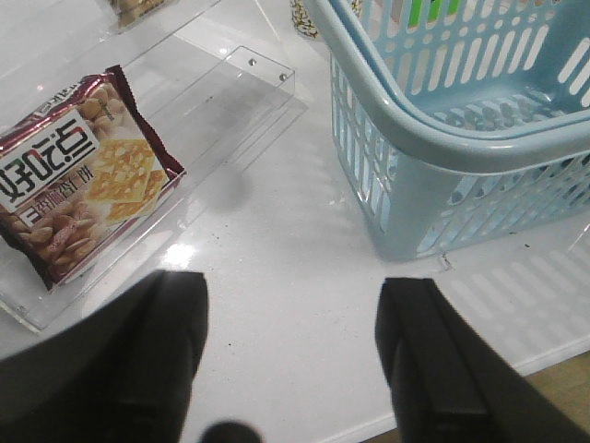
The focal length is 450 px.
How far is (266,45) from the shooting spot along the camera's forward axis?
1.891 ft

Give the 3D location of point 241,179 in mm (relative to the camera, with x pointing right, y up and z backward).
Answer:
(-55, 22, -451)

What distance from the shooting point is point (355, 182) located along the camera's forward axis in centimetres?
42.0

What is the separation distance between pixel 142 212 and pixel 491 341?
31.1 centimetres

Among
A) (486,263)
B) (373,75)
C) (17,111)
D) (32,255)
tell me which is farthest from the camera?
(17,111)

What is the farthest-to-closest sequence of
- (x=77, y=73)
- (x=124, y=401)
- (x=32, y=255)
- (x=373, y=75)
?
(x=77, y=73) → (x=32, y=255) → (x=373, y=75) → (x=124, y=401)

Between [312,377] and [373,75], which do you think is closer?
[373,75]

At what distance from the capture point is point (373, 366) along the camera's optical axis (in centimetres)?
34.5

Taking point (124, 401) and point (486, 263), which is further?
point (486, 263)

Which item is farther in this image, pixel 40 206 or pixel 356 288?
pixel 356 288

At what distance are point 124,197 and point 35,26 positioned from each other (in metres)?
0.370

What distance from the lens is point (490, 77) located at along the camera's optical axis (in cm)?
49.3

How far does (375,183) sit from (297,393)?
0.170m

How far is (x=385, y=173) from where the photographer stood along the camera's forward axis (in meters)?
0.321

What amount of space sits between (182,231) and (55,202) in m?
0.111

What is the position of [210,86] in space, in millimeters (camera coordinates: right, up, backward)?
(-100, 135, -533)

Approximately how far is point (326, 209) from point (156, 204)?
0.519ft

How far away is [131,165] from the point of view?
0.380 meters

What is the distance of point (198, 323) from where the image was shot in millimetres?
105

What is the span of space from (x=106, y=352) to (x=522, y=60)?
52.2 centimetres

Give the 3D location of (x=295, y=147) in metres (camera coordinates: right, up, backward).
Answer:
(0.000, 0.057, -0.476)

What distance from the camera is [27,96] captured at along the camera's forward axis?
0.522m

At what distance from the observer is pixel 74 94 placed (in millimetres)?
338
